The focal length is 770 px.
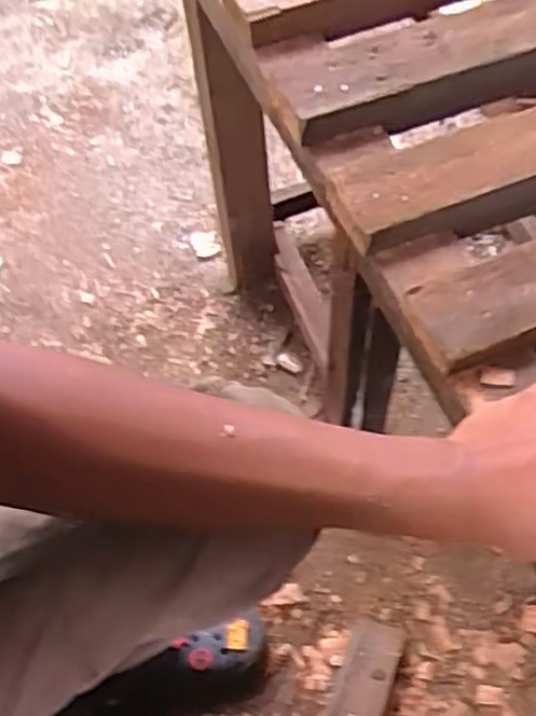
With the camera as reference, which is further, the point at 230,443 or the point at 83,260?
the point at 83,260

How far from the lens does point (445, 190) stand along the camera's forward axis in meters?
0.51

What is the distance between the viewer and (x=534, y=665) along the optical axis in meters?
0.74

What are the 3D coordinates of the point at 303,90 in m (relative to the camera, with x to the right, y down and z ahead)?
(0.027, -0.179, 0.566)

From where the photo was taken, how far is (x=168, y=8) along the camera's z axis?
4.484 ft

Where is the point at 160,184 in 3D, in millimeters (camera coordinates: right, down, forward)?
(-143, -228, 1128)

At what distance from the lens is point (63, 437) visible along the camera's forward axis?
0.35m

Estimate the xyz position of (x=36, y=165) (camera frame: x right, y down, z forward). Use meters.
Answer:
(-0.314, -0.254, 1.159)

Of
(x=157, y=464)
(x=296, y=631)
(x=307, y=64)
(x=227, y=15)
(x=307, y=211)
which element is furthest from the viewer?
(x=307, y=211)

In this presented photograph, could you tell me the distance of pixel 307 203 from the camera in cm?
101.3

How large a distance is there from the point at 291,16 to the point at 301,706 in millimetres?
617

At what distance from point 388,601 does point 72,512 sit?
514 millimetres

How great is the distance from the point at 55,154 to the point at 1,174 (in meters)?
0.08

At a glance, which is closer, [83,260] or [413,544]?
[413,544]

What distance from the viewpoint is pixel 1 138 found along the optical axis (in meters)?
1.20

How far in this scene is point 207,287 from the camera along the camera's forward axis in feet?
3.39

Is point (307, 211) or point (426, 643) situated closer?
point (426, 643)

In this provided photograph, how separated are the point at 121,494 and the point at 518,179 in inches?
13.11

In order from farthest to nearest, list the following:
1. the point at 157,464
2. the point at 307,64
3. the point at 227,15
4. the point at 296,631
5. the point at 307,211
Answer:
the point at 307,211, the point at 296,631, the point at 227,15, the point at 307,64, the point at 157,464

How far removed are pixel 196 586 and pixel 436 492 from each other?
0.514ft

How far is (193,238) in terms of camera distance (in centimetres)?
106.9

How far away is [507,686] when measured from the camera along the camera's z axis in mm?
727

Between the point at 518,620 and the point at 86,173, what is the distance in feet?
2.73
